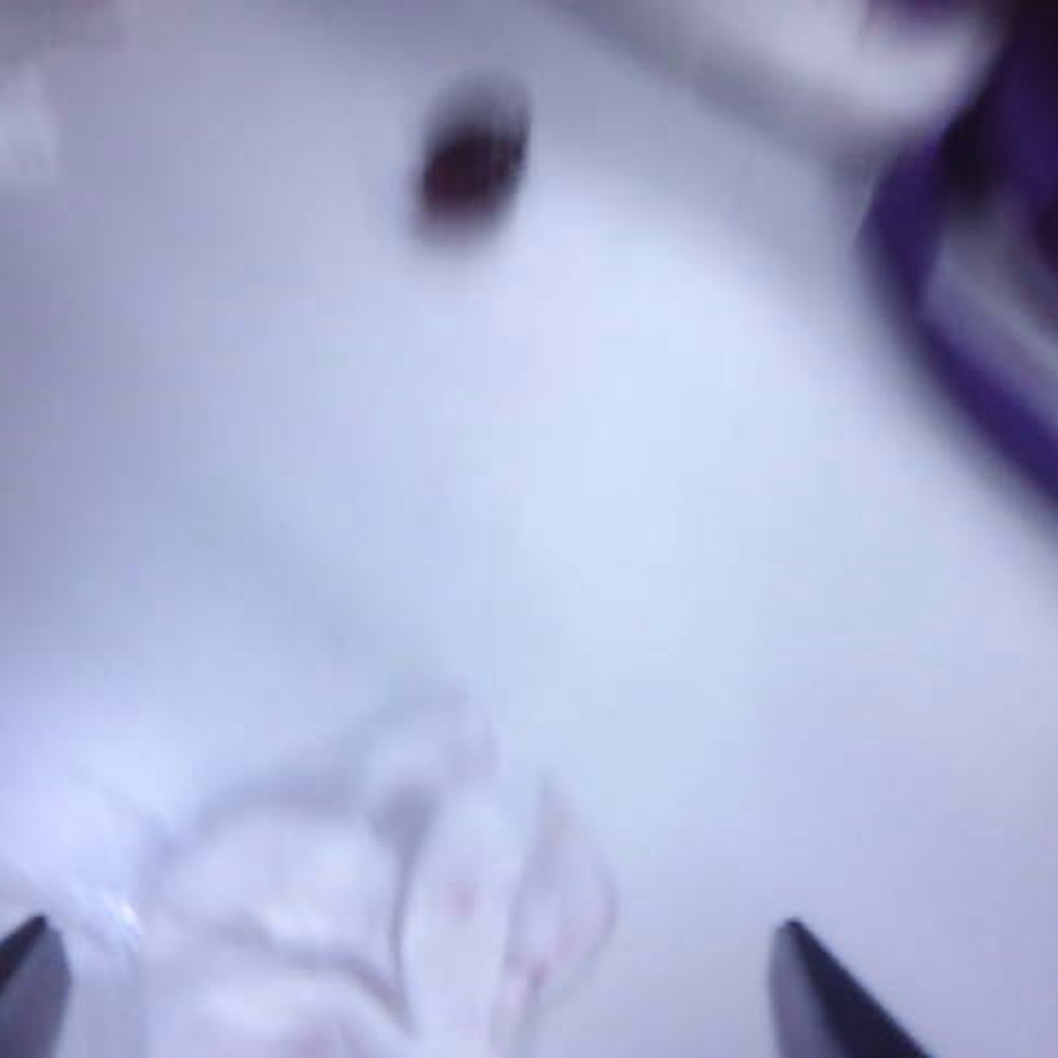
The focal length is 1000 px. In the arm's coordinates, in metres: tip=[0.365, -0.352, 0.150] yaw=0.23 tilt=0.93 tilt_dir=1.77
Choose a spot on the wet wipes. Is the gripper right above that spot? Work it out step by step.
Wet wipes: pixel (384, 904)
Where the gripper would land: (427, 959)
Gap right in the picture ≈ -0.009 m
Gap up in the picture ≈ 0.009 m
Picture right, in the arm's axes = (cos(yaw), sin(yaw)) = (cos(0.23), sin(0.23)) = (0.974, 0.228)
Picture up, in the arm's axes = (-sin(yaw), cos(yaw)) = (-0.228, 0.974)
Move = gap right · picture right + gap up · picture up = -0.009 · (0.974, 0.228) + 0.009 · (-0.228, 0.974) = (-0.011, 0.007) m
Goal = tip + move = (0.365, -0.352) + (-0.011, 0.007) = (0.354, -0.345) m
Distance to move = √((-0.011)² + 0.007²) = 0.013 m
Lined up (within 0.02 m)? 0.013 < 0.02, so yes
